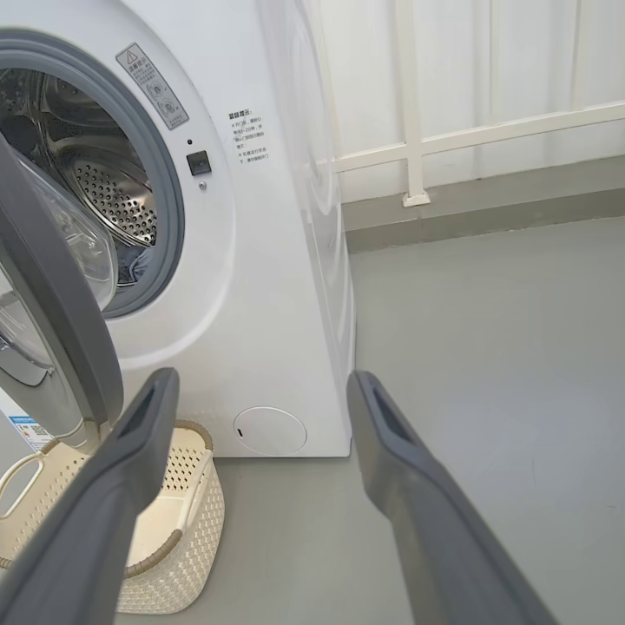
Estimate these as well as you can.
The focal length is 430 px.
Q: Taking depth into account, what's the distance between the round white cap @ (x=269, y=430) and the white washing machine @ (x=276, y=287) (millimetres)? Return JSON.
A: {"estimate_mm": 228}
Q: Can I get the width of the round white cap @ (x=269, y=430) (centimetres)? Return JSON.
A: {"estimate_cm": 9.6}
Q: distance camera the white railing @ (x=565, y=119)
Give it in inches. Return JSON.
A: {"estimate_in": 38.1}
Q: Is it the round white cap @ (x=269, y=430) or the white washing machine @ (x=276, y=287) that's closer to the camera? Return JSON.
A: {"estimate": "white washing machine"}
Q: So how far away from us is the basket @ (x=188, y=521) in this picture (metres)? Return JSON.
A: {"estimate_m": 0.446}
